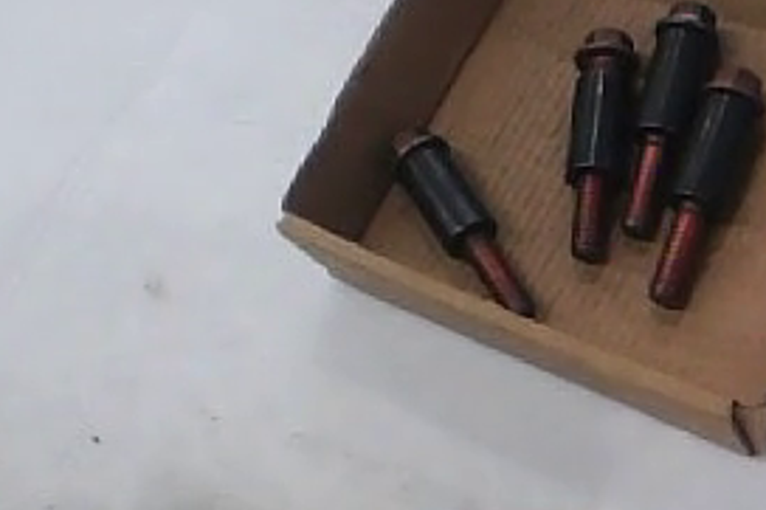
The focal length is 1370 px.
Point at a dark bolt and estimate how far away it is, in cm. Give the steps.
Position in the image: (682, 63)
Endpoints: (643, 237), (696, 4)
Span in pixels = sqrt((696 - 643)^2 + (237 - 4)^2) = 239 px
True span: about 7.6 cm
Depth = focal length * true span / span in pixels = 1370 * 7.6 / 239 = 43.6 cm
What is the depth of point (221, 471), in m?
0.428
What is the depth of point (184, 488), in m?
0.430
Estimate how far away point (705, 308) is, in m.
0.401
